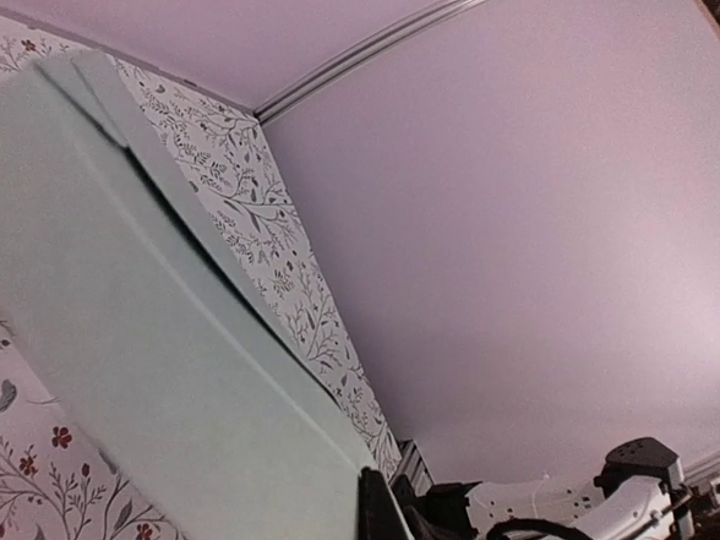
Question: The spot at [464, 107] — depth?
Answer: 0.709 meters

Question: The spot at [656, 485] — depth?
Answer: 0.278 meters

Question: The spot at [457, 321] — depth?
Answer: 0.737 meters

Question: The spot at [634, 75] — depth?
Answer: 0.597 meters

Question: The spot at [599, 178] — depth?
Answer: 0.638 meters

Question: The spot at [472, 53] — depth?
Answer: 0.696 meters

